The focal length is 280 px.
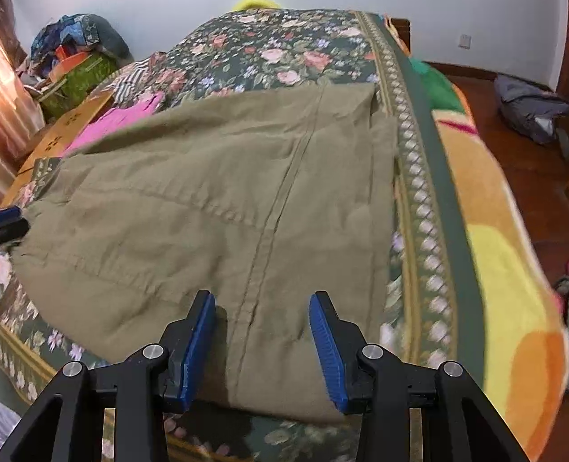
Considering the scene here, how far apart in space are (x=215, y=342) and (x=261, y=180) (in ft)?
0.394

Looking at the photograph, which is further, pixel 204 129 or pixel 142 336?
pixel 204 129

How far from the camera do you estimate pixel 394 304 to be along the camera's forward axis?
0.163 m

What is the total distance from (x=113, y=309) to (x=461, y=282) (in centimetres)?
22.1

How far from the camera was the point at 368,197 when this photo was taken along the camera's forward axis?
203mm

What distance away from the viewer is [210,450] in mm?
88

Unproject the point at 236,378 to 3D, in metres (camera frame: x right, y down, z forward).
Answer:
(-0.020, 0.064, 0.107)

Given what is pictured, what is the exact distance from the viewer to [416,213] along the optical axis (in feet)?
0.714

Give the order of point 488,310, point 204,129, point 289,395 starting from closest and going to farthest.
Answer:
point 289,395 < point 488,310 < point 204,129

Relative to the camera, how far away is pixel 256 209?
180 millimetres

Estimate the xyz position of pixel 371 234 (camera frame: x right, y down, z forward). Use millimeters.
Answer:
(59, 2, 182)

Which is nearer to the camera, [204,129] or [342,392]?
[342,392]

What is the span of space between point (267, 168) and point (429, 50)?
1740 mm

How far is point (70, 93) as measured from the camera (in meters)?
1.139

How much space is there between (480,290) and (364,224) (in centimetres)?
10.3

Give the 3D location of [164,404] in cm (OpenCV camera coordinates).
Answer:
(-3.2, 4.8, 6.0)

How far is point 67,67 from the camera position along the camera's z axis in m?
1.039

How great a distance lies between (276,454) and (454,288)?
0.504ft

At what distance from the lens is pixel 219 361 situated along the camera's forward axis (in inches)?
4.38

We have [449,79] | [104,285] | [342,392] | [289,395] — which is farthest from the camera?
[449,79]

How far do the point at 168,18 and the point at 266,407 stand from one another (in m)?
1.865

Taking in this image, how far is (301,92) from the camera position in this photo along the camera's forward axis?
288 millimetres

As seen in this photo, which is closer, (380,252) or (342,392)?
(342,392)
